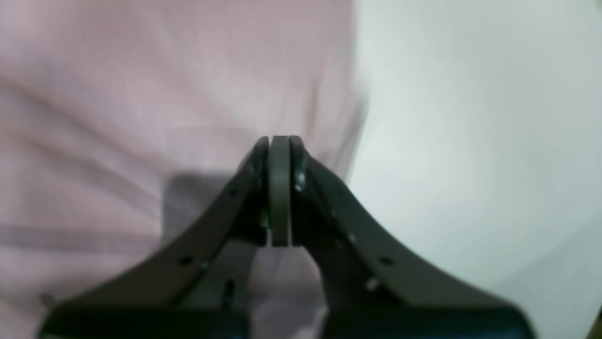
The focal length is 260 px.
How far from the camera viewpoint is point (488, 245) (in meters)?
0.188

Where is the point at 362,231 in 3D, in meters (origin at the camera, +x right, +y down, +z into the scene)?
(0.016, 0.016, 0.067)

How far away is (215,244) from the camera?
6.3 centimetres

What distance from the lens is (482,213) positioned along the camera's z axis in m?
0.185

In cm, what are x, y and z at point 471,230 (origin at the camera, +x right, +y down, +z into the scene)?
(12.3, 4.3, 18.5)

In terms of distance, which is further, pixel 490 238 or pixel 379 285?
pixel 490 238

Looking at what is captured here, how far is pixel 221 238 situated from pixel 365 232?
1.44 inches

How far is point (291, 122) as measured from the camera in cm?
16.4

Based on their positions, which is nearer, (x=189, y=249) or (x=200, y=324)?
(x=200, y=324)

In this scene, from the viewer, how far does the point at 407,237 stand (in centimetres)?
17.9

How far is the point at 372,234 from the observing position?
66 mm

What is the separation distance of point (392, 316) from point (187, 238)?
0.050m

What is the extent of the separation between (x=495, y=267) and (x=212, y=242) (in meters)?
0.217

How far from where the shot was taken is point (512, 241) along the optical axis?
19.1 centimetres

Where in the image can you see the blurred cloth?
[140, 70]

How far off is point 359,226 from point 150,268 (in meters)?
0.050

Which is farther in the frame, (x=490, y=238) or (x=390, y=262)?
(x=490, y=238)

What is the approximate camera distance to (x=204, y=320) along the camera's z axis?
0.037 m
